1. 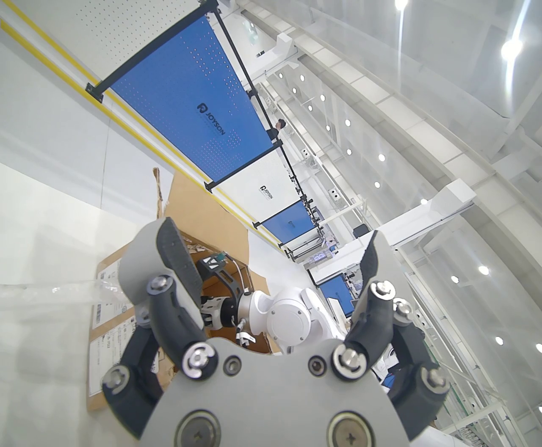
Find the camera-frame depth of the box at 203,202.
0.46 meters
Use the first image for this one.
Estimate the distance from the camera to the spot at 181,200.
0.39 meters
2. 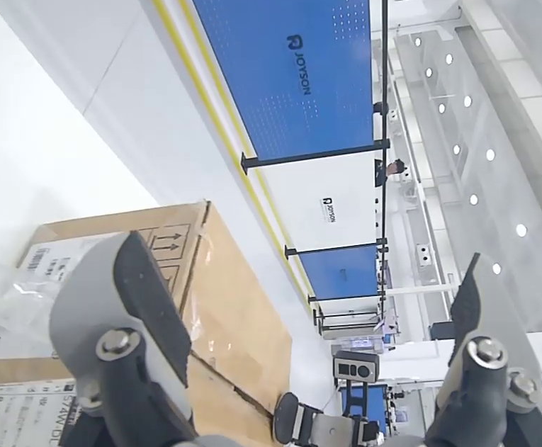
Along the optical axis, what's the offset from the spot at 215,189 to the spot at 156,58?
-0.54 meters
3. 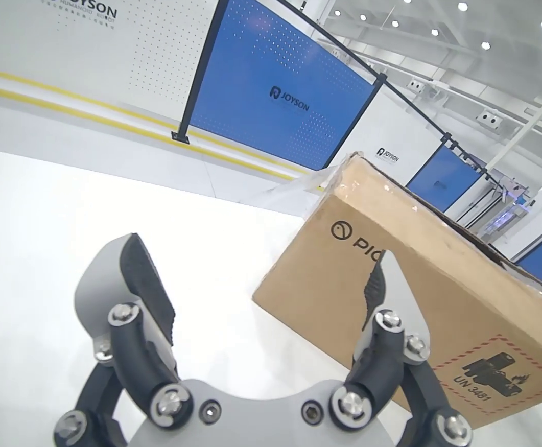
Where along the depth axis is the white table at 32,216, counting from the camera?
0.23 meters
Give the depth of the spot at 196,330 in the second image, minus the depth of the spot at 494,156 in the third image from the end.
-5.43 meters
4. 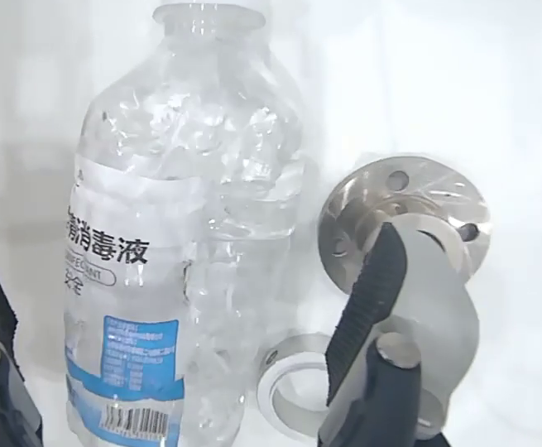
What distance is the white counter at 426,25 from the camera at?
0.13 meters
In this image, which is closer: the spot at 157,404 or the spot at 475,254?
The spot at 157,404
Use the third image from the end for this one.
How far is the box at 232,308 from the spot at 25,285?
0.16 meters
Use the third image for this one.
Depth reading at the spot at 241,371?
0.22 meters
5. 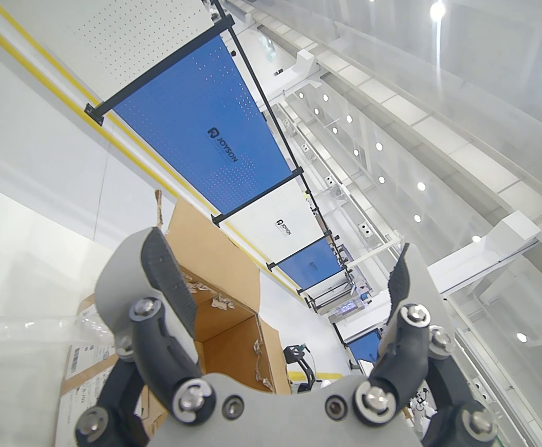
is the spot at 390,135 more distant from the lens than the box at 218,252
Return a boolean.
True
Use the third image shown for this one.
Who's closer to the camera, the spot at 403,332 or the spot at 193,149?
The spot at 403,332
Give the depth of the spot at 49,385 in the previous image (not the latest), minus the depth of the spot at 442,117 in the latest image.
-7.03 meters
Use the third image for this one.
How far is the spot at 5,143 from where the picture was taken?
1.04 meters
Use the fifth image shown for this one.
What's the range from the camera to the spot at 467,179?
6.72 meters
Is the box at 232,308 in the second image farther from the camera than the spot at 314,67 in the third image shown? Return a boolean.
False
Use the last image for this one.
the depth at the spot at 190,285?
0.43 meters
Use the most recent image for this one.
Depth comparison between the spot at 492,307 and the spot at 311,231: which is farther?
The spot at 492,307
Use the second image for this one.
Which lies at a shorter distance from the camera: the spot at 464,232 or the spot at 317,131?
The spot at 317,131
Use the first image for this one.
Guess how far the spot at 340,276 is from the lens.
7.01 meters
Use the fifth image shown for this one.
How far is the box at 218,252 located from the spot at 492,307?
10.15 meters
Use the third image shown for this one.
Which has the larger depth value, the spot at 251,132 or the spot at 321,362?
The spot at 251,132
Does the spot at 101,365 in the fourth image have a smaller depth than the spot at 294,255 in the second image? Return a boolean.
True
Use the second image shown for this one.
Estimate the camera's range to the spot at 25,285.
0.28 meters
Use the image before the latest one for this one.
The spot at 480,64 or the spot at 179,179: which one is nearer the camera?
The spot at 179,179
